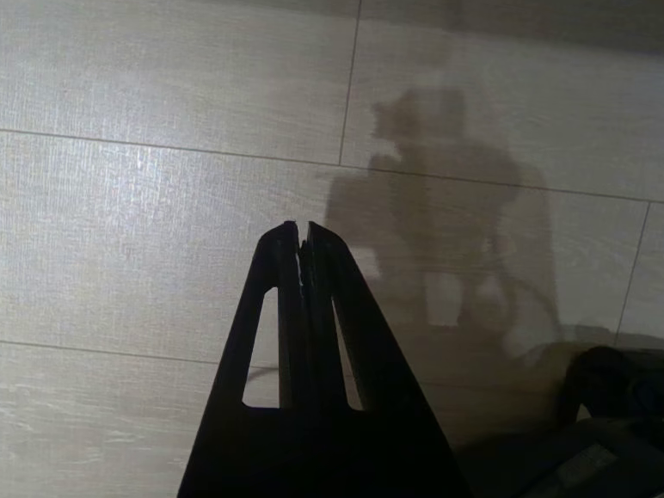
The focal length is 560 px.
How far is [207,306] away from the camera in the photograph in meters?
0.51

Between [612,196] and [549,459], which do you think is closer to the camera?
[549,459]

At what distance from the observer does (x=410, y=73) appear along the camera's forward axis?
0.50 meters

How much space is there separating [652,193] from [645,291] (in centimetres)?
9.1

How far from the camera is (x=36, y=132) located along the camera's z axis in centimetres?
45.8

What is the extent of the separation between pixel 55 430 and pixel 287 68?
1.323ft

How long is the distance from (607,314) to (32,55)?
1.873ft

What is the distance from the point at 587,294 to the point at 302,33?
0.35 meters

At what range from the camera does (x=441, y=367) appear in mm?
552

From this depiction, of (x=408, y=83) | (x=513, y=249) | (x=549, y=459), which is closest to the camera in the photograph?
(x=549, y=459)

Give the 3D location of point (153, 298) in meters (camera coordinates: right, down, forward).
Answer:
(-0.164, 0.045, 0.498)

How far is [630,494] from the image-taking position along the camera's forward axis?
32.4cm

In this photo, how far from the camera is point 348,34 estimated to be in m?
0.49

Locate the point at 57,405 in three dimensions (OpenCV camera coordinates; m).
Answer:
(-0.264, 0.150, 0.502)

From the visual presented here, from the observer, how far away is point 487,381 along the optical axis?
56.1 centimetres

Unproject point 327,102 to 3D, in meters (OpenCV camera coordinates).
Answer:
(-0.006, -0.127, 0.493)

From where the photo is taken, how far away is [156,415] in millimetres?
518

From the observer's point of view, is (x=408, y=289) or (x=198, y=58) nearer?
(x=198, y=58)

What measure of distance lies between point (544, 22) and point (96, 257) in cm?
43.9

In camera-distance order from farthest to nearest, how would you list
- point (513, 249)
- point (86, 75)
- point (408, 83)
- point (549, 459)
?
point (513, 249), point (408, 83), point (86, 75), point (549, 459)

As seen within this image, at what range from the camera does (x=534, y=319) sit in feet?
1.82

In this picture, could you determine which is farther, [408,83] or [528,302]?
[528,302]

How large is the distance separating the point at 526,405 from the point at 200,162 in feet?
1.28
